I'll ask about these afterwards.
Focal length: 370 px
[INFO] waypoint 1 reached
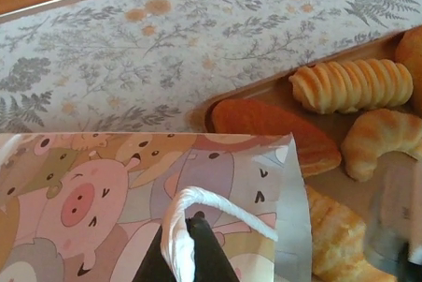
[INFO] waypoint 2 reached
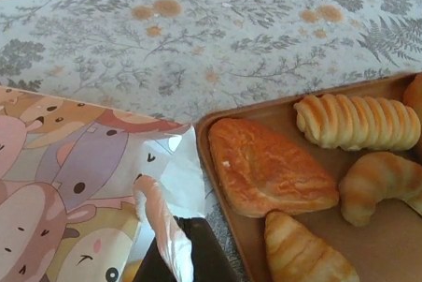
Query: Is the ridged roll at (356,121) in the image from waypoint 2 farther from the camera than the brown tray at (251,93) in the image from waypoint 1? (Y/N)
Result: N
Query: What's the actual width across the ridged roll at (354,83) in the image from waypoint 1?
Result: 6.3 centimeters
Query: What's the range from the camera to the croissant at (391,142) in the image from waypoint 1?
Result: 39.3 centimeters
